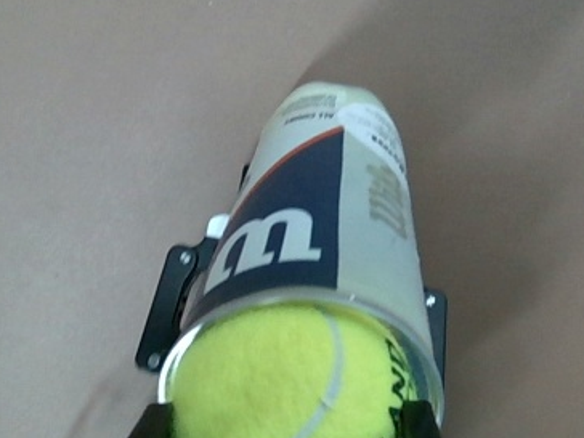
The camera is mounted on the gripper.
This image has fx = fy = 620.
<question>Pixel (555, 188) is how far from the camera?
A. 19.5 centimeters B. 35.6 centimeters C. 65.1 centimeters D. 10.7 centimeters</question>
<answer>B. 35.6 centimeters</answer>
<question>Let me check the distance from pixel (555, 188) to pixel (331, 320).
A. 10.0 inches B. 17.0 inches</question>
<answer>A. 10.0 inches</answer>
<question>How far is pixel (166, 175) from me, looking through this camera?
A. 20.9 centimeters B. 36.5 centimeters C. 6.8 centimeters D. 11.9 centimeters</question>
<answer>B. 36.5 centimeters</answer>
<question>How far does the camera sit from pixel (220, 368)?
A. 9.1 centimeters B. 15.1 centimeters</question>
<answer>B. 15.1 centimeters</answer>
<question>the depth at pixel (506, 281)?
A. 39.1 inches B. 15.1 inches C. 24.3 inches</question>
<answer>B. 15.1 inches</answer>
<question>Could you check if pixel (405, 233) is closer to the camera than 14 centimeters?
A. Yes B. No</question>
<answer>B. No</answer>
